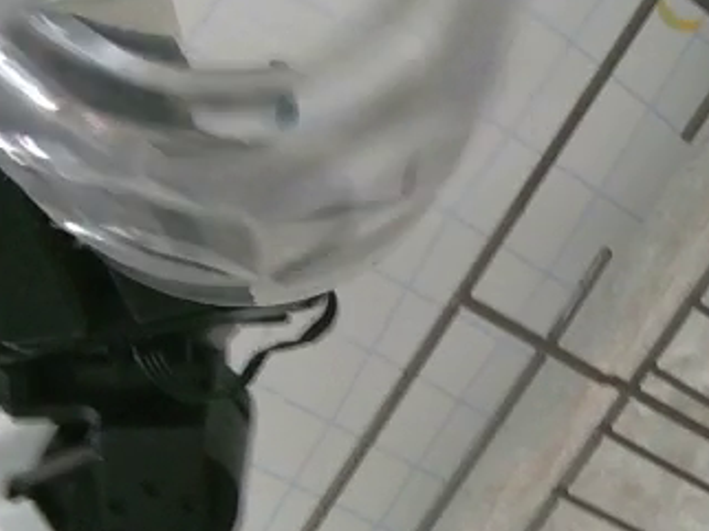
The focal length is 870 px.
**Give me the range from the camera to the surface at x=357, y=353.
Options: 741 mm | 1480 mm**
741 mm

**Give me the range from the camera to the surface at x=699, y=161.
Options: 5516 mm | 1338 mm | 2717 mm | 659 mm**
659 mm

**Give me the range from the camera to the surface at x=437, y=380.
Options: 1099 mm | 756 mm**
756 mm

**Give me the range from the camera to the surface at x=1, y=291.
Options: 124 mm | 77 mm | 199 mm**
199 mm

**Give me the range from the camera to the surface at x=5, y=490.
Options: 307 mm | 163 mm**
307 mm

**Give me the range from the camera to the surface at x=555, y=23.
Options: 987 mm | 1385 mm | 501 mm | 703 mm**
703 mm

